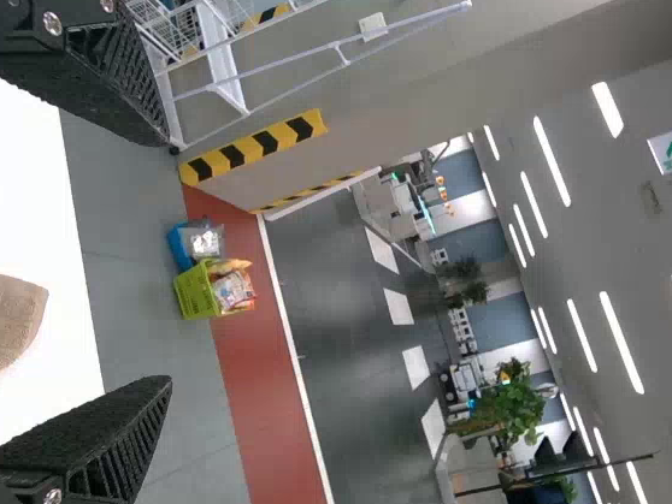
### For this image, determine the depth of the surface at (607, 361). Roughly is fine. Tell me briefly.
Seen from the camera, the surface at (607, 361) lies at a depth of 664 cm.

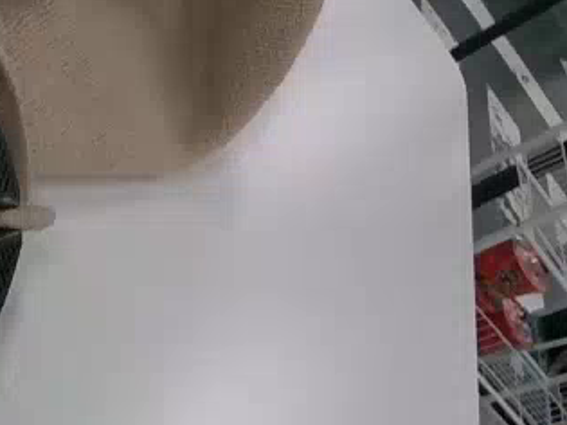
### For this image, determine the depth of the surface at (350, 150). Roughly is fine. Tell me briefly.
Seen from the camera, the surface at (350, 150) lies at a depth of 45 cm.

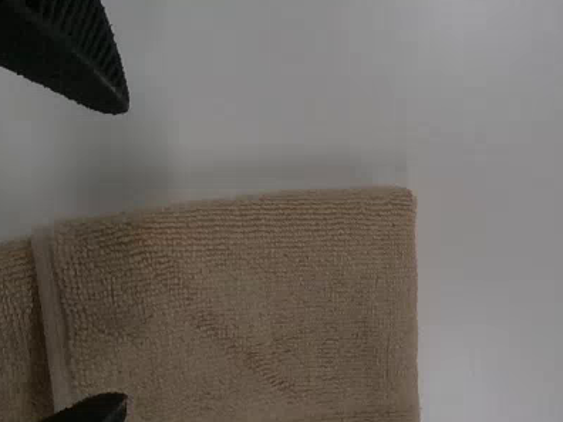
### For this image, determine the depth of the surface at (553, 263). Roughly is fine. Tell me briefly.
Seen from the camera, the surface at (553, 263) lies at a depth of 32 cm.

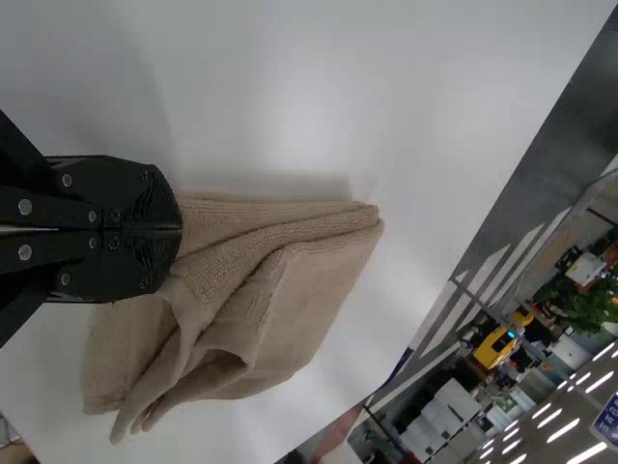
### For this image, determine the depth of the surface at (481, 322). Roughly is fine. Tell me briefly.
Seen from the camera, the surface at (481, 322) lies at a depth of 693 cm.

